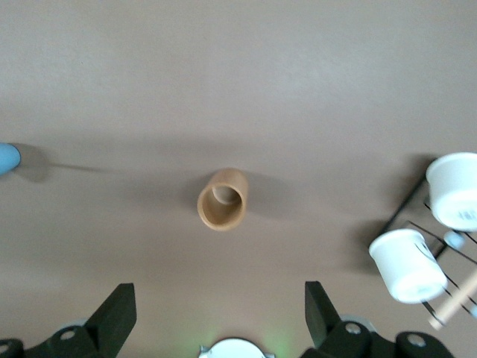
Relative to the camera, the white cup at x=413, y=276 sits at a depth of 17.3 inches.
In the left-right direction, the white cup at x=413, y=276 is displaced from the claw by 11.0 inches right.
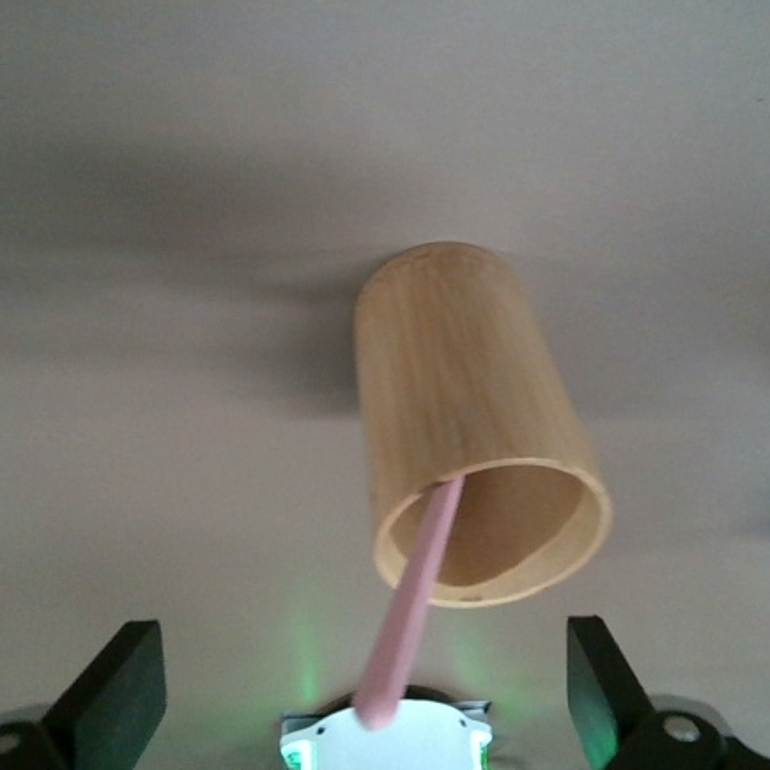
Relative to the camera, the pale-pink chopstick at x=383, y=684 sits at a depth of 5.8 inches.
